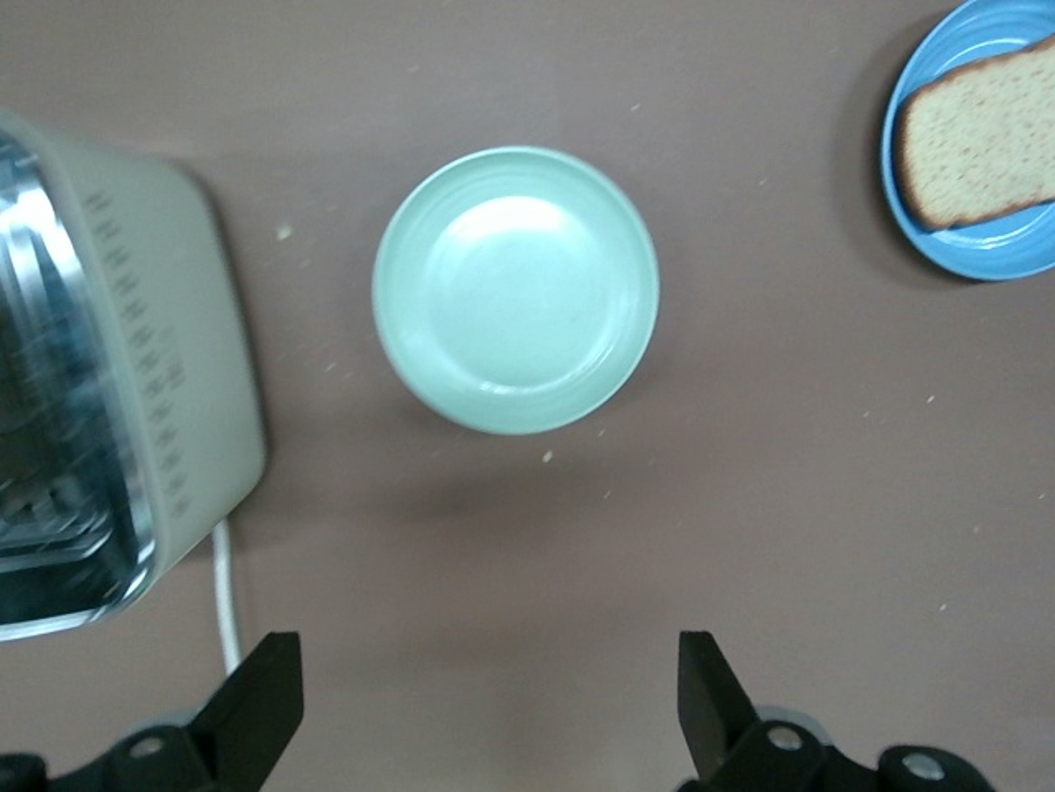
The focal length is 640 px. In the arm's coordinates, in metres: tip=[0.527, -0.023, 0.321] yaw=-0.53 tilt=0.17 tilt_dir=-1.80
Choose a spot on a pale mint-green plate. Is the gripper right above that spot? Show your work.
Pale mint-green plate: pixel (518, 276)
Spot straight below the gripper: (497, 379)
Error right in the image ≈ 0.017 m
Error up in the image ≈ 0.075 m
Image right, in the arm's axes = (cos(yaw), sin(yaw)) = (cos(-0.53), sin(-0.53)) = (0.863, -0.506)
Image up, in the arm's axes = (-sin(yaw), cos(yaw)) = (0.506, 0.863)
Move = error right × image right + error up × image up = 0.017 × (0.863, -0.506) + 0.075 × (0.506, 0.863) = (0.053, 0.056) m
Target = tip + move = (0.527, -0.023) + (0.053, 0.056) = (0.580, 0.033) m
Distance to move = √(0.053² + 0.056²) = 0.077 m
Lined up (within 0.02 m)? 0.077 ≥ 0.02, so no
